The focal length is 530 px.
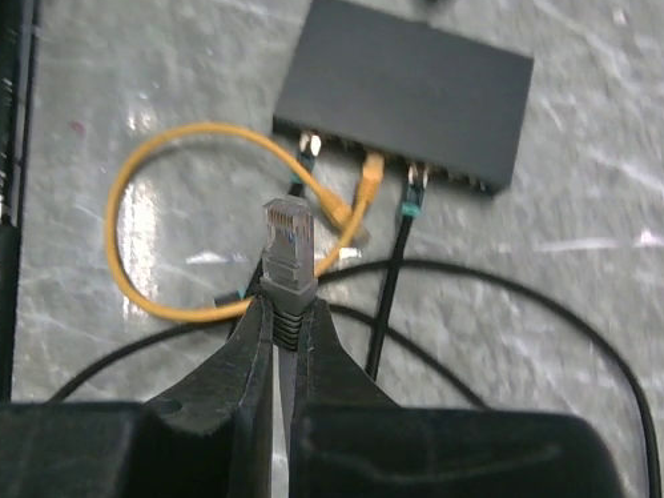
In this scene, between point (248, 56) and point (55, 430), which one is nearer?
point (55, 430)

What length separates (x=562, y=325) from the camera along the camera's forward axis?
0.347m

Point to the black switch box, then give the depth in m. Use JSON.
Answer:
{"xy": [406, 81], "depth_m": 0.346}

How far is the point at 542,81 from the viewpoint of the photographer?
38.9 cm

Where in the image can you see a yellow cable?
[112, 219]

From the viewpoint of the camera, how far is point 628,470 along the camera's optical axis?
33.1cm

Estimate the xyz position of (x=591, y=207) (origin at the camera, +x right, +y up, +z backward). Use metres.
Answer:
(0.180, 0.029, -0.370)

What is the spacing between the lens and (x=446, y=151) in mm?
338

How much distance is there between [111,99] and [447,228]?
243 millimetres

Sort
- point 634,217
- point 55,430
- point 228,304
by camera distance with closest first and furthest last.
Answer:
1. point 55,430
2. point 228,304
3. point 634,217

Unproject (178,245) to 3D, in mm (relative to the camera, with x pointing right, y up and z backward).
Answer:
(-97, 2, -328)

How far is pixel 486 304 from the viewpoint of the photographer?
1.129 ft

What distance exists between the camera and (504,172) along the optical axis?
0.340 metres

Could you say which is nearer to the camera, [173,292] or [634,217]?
[173,292]

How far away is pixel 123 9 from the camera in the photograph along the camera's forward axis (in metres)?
0.362

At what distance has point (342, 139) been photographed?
1.093ft

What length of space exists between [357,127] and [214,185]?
100 mm

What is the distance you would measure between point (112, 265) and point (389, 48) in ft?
0.746

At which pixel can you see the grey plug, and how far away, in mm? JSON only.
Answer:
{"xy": [288, 244], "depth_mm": 131}

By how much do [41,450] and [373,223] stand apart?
1.053ft
